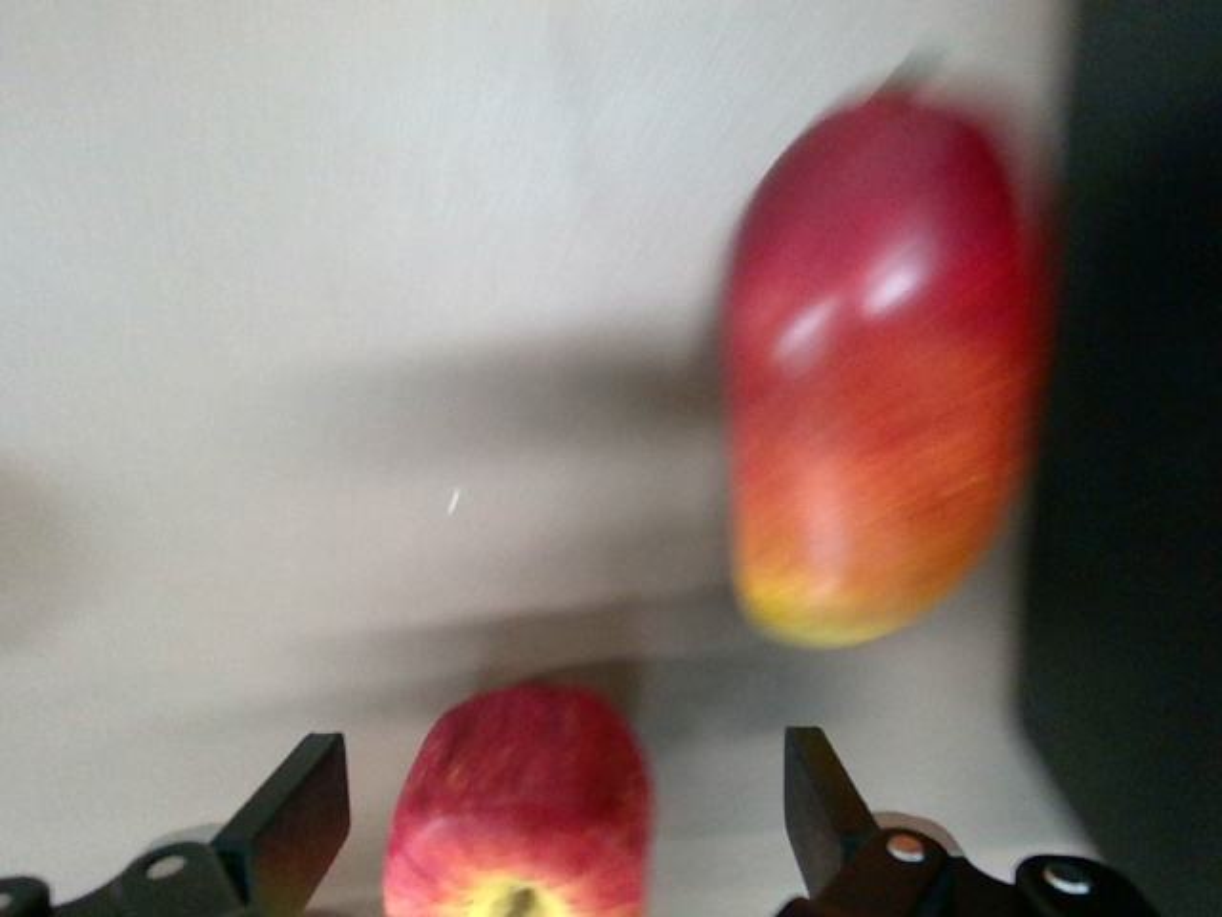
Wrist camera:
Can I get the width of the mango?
Edge to edge, the mango spans 6.2 cm.
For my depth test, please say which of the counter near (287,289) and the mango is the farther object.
Between the counter and the mango, the more distant from the lens is the counter.
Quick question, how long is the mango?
In the real world, the longest dimension of the mango is about 10.9 cm.
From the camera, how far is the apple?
The photo places the apple at a depth of 16.1 cm.
